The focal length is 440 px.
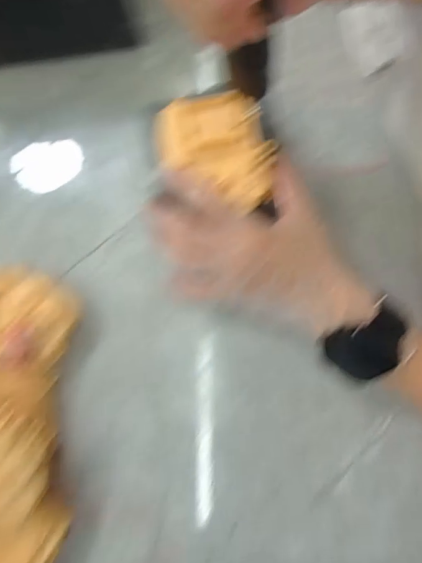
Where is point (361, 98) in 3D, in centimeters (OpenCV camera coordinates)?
(13.2, -16.1, 36.2)

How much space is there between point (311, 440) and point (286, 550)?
7.8cm

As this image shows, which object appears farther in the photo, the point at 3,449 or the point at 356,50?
the point at 356,50

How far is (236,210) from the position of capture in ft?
0.96

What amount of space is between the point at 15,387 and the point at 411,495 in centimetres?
29.6

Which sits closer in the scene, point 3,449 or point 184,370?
point 3,449

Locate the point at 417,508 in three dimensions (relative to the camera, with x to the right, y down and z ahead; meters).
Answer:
(0.154, 0.166, 0.329)

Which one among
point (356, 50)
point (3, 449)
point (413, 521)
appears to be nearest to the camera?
point (3, 449)

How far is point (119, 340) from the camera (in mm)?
350

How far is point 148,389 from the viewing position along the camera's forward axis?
0.35m

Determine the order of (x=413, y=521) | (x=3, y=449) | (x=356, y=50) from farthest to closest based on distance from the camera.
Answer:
(x=356, y=50) → (x=413, y=521) → (x=3, y=449)

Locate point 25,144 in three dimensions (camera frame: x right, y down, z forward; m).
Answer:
(-0.155, -0.117, 0.368)

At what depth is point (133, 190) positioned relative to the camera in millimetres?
369

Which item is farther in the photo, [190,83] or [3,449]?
[190,83]

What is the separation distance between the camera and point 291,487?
335 millimetres

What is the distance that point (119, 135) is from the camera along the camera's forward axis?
0.37 meters

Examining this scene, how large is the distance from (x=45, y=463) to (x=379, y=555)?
24.6cm

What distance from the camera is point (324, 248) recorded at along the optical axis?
305mm

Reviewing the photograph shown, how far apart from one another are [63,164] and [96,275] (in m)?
0.10

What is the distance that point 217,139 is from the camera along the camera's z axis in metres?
0.31

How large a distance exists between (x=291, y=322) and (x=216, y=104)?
17.2cm

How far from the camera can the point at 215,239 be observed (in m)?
0.29

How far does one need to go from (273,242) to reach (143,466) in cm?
19.4
